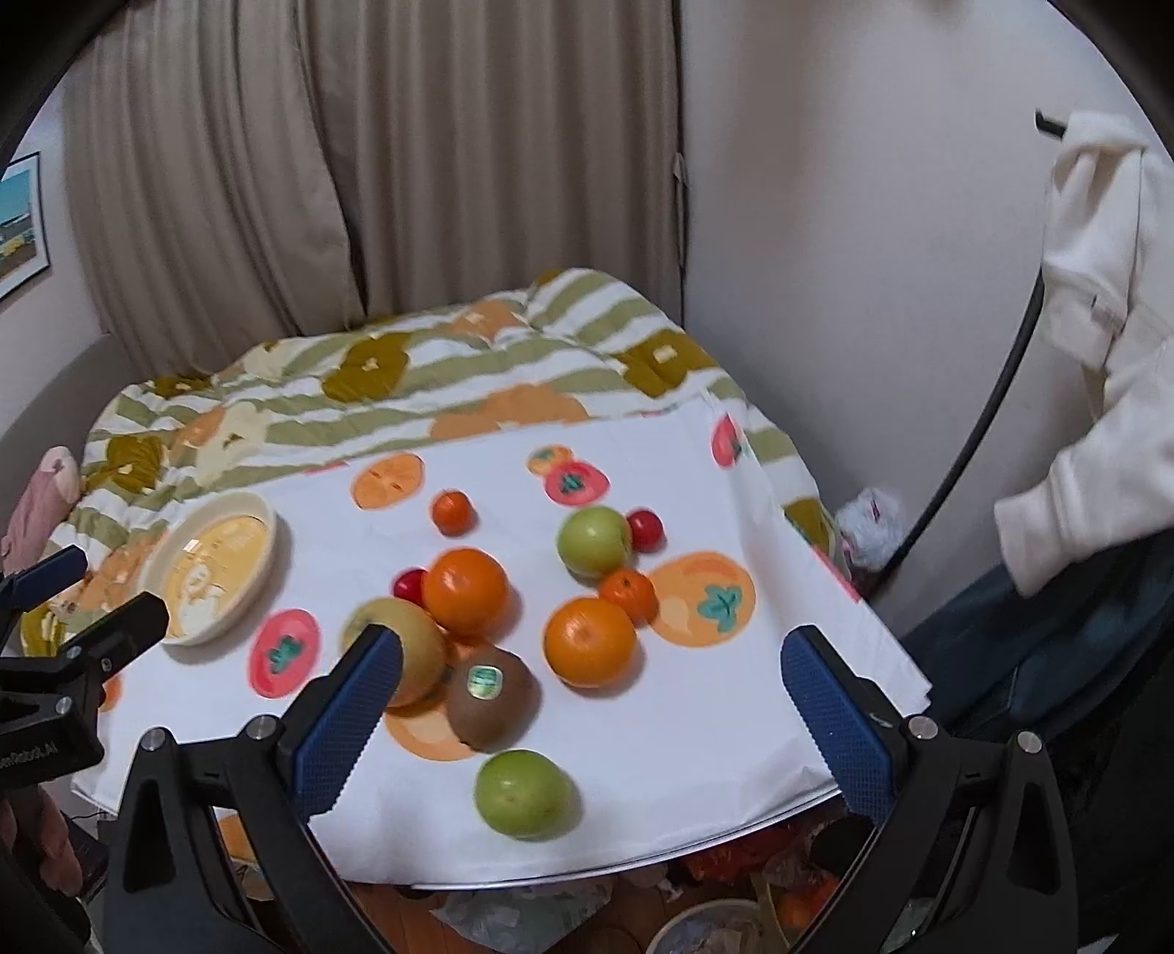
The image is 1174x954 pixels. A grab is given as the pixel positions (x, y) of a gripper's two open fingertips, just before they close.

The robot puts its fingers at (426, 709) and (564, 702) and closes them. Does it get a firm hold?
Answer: Yes

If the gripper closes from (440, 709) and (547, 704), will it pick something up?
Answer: Yes

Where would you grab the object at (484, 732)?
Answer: [[440, 698], [548, 708]]

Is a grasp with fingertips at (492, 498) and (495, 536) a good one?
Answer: No

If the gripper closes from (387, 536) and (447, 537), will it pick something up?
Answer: No

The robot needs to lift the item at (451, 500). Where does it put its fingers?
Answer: [[422, 528], [487, 514]]

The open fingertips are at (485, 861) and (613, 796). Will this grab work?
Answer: No

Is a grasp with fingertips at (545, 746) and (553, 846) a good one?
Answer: Yes

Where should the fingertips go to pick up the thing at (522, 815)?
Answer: [[481, 840], [566, 753]]

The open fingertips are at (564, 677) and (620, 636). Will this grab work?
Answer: No

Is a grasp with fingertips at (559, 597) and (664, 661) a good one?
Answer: Yes

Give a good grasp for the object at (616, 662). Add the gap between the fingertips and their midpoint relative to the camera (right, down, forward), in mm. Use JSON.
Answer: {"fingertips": [[531, 655], [651, 647]], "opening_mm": 78, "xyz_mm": [2, 97, 282]}

